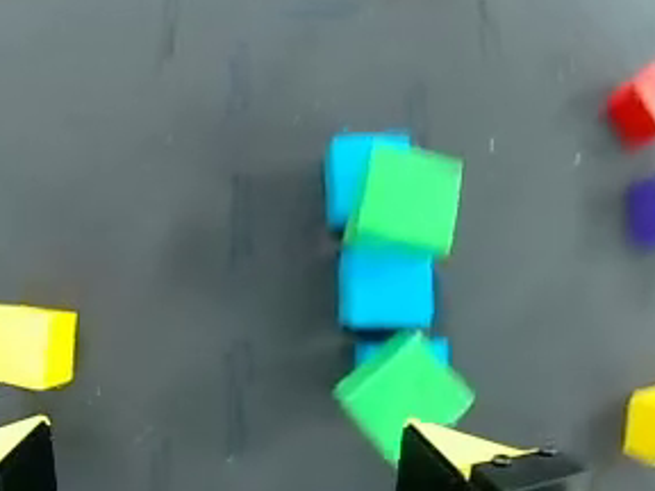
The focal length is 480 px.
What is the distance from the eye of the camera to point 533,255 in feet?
0.689

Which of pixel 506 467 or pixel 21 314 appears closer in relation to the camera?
pixel 506 467

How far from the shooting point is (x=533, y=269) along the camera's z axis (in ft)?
0.685

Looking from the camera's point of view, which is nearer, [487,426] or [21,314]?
[21,314]

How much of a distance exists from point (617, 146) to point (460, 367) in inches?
5.87

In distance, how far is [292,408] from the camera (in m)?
0.189

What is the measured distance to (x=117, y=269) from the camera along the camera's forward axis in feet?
0.621

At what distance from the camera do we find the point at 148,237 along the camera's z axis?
0.633ft

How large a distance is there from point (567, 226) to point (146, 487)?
227mm

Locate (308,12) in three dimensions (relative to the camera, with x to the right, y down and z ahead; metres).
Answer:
(-0.005, -0.114, 0.217)

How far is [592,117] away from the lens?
226mm

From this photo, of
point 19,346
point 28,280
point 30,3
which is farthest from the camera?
point 30,3

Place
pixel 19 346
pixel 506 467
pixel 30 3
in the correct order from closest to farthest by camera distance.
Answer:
pixel 506 467, pixel 19 346, pixel 30 3

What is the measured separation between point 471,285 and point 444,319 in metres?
0.020

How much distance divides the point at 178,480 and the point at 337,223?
0.126 metres

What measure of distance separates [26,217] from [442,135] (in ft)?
0.642

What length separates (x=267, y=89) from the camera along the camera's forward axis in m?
0.208

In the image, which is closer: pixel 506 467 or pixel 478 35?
pixel 506 467

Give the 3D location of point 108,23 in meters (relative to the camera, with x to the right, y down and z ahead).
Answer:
(-0.106, -0.115, 0.206)

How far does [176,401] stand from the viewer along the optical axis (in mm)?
184

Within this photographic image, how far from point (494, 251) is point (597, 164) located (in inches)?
3.22

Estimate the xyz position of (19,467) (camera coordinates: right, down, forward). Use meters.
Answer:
(-0.059, 0.045, 0.074)

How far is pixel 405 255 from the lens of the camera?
0.564 ft
